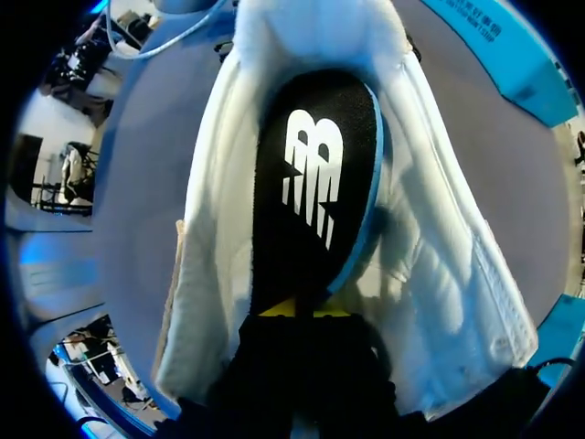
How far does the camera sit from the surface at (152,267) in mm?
about 143 millimeters
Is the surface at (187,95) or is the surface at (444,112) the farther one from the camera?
the surface at (187,95)
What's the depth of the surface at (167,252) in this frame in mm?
about 141 millimeters
